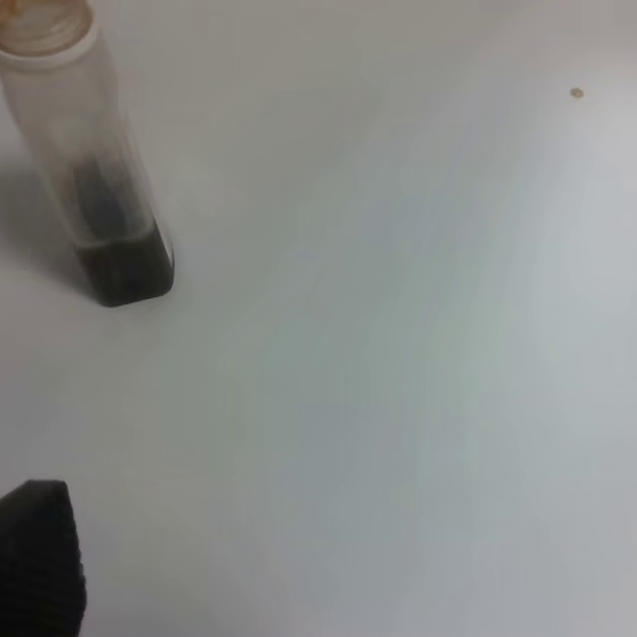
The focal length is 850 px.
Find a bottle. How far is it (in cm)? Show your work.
Position in the image: (81, 148)
Edge pixels: (34, 160), (129, 129)
Size in pixels = √((129 − 34)² + (160 − 129)²) = 100 px
True size ≈ 4.0 cm
Distance from the camera = focal length × true size ÷ size in pixels = 850 × 4.0 ÷ 100 = 34.0 cm
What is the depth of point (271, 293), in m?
0.44
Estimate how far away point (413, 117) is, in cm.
51.5
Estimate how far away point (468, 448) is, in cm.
38.8
